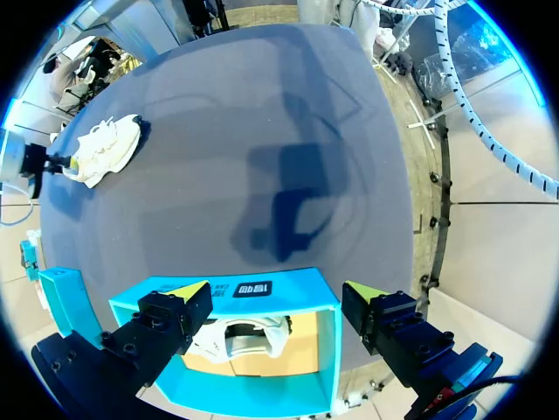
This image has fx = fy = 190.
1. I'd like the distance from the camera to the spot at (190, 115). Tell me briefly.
12.7 inches or so.
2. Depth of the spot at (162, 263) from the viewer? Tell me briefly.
Estimated at 13.0 inches.
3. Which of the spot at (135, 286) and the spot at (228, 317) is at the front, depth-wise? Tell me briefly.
the spot at (228, 317)
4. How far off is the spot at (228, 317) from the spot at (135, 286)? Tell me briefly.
approx 9.3 inches
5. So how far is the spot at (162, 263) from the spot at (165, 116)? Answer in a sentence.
My estimate is 13.0 inches.
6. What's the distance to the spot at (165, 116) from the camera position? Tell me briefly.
12.7 inches.
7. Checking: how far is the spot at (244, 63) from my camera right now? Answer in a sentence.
The spot at (244, 63) sits about 12.6 inches away.
